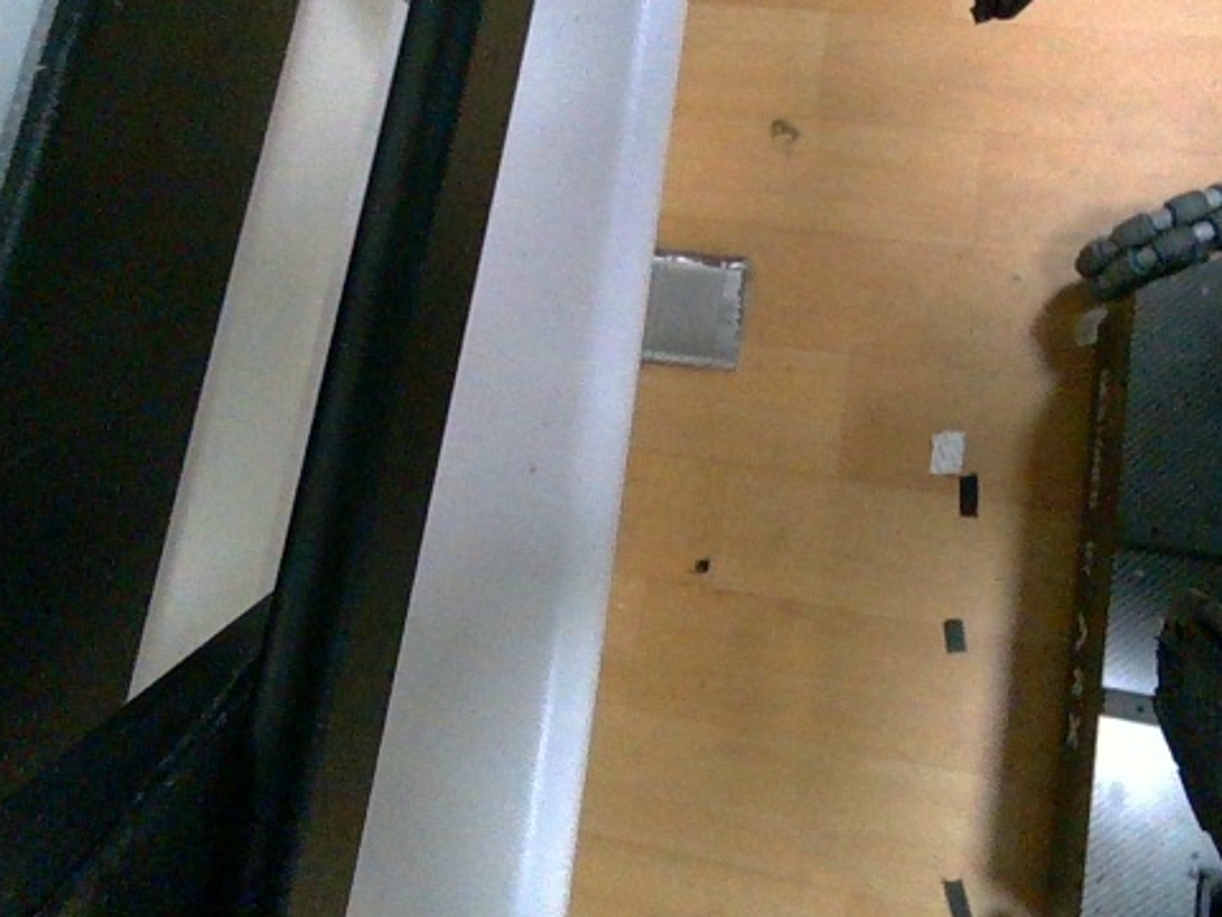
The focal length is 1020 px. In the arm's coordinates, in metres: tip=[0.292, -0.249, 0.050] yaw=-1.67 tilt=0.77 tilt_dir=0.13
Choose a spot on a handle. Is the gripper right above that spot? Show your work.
Handle: pixel (393, 250)
Going straight down, the gripper lands at: (844, 596)
Error right in the image ≈ -0.024 m
Error up in the image ≈ 0.026 m
Image right, in the arm's axes = (cos(yaw), sin(yaw)) = (cos(-1.67), sin(-1.67)) = (-0.099, -0.995)
Image up, in the arm's axes = (-sin(yaw), cos(yaw)) = (0.995, -0.099)
Move = error right · image right + error up · image up = -0.024 · (-0.099, -0.995) + 0.026 · (0.995, -0.099) = (0.028, 0.021) m
Target = tip + move = (0.292, -0.249) + (0.028, 0.021) = (0.320, -0.228) m
Length of the move = √(0.028² + 0.021²) = 0.035 m
Lined up (within 0.02 m)? 0.035 ≥ 0.02, so no
